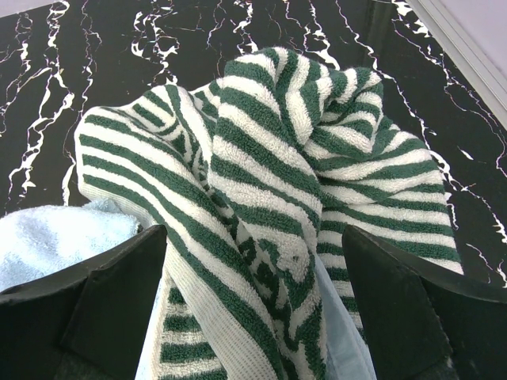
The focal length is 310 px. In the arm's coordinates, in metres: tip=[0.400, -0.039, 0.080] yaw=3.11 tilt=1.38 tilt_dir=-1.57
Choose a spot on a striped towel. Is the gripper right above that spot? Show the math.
Striped towel: pixel (256, 164)
Spot straight below the gripper: (252, 233)
Error right in the image ≈ 0.004 m
Error up in the image ≈ 0.029 m
Image right, in the arm's axes = (cos(yaw), sin(yaw)) = (cos(3.11), sin(3.11)) = (-1.000, 0.032)
Image up, in the arm's axes = (-sin(yaw), cos(yaw)) = (-0.032, -1.000)
Move = error right × image right + error up × image up = 0.004 × (-1.000, 0.032) + 0.029 × (-0.032, -1.000) = (-0.005, -0.029) m
New position = tip + move = (0.400, -0.039) + (-0.005, -0.029) = (0.395, -0.068) m
Distance to move = √((-0.005)² + (-0.029)²) = 0.029 m
Lined up (within 0.02 m)? 0.029 ≥ 0.02, so no
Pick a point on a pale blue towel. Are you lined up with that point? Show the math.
Pale blue towel: pixel (349, 359)
Spot straight below the gripper: (252, 233)
Error right in the image ≈ 0.044 m
Error up in the image ≈ -0.054 m
Image right, in the arm's axes = (cos(yaw), sin(yaw)) = (cos(3.11), sin(3.11)) = (-1.000, 0.032)
Image up, in the arm's axes = (-sin(yaw), cos(yaw)) = (-0.032, -1.000)
Move = error right × image right + error up × image up = 0.044 × (-1.000, 0.032) + (-0.054) × (-0.032, -1.000) = (-0.042, 0.055) m
New position = tip + move = (0.400, -0.039) + (-0.042, 0.055) = (0.358, 0.016) m
Distance to move = √((-0.042)² + 0.055²) = 0.069 m
Lined up (within 0.02 m)? 0.069 ≥ 0.02, so no
